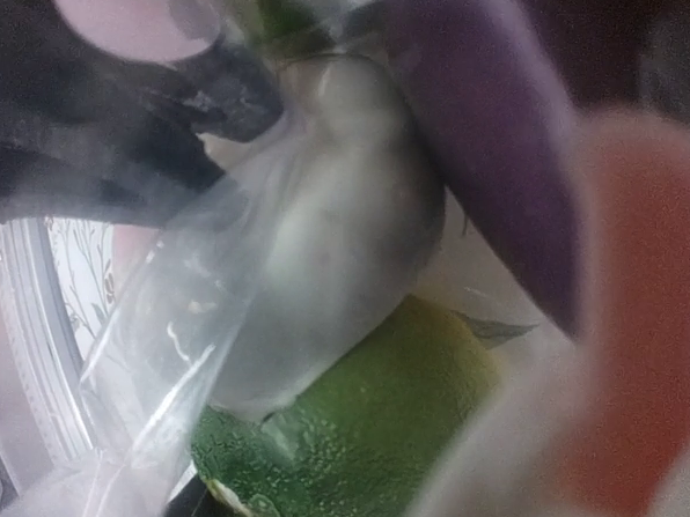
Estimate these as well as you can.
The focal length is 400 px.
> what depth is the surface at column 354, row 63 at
3.9 inches.
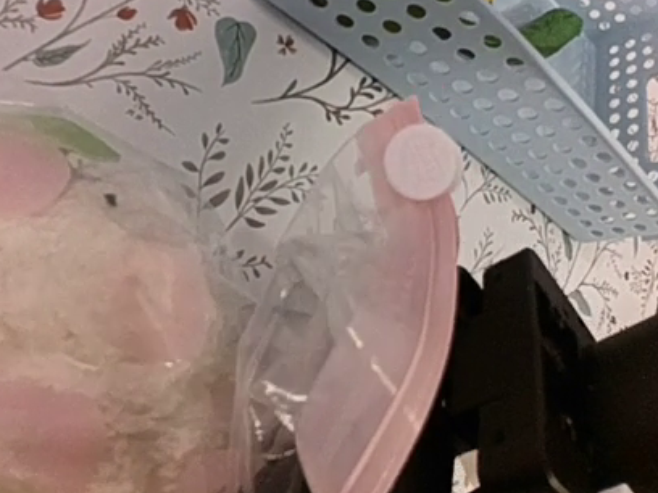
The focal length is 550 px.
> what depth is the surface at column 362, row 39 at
9.2 inches.
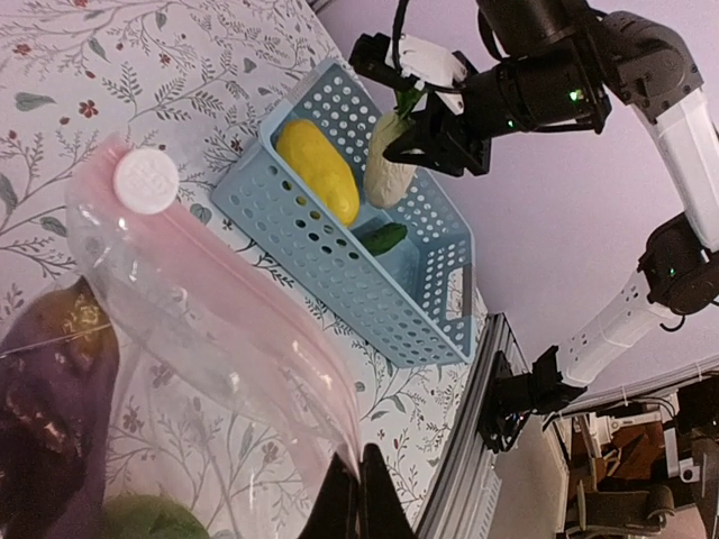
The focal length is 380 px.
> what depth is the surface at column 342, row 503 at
2.6 inches.
